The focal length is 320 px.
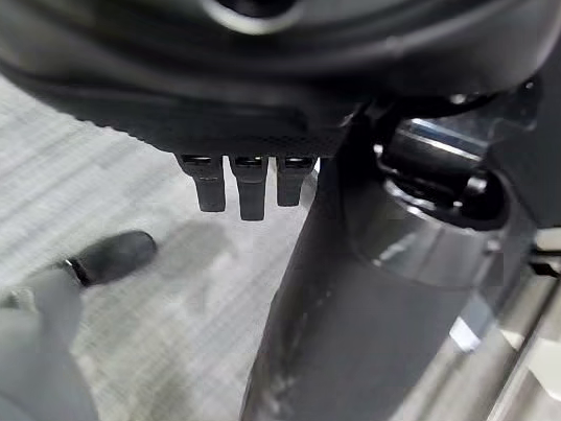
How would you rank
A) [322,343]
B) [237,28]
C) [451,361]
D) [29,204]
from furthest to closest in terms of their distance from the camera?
[451,361] → [29,204] → [322,343] → [237,28]

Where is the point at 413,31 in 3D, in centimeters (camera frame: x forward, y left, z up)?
(4.8, -2.0, 2.7)

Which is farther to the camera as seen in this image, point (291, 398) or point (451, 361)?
point (451, 361)

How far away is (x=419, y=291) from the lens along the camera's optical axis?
0.074 m

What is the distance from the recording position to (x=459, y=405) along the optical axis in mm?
752

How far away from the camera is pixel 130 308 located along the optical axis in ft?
1.864

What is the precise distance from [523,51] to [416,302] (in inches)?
2.14

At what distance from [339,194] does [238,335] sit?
609 millimetres

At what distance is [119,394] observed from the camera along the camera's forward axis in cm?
54.7

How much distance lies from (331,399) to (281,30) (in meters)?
0.101

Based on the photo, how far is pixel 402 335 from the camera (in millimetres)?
83

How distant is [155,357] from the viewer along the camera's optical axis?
57.2 centimetres

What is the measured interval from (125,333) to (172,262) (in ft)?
0.469

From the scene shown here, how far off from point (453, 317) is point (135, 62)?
91mm

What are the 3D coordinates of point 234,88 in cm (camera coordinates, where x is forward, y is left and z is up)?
(5.9, 0.8, 2.2)

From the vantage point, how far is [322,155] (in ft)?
0.274

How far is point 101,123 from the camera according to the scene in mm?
72

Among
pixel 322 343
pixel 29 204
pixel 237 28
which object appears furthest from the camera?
pixel 29 204

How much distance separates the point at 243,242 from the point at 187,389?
287mm

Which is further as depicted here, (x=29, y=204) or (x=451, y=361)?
(x=451, y=361)

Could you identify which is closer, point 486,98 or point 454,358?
point 486,98

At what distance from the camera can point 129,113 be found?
0.067m

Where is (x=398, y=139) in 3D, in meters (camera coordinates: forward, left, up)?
(0.067, -0.025, 0.015)
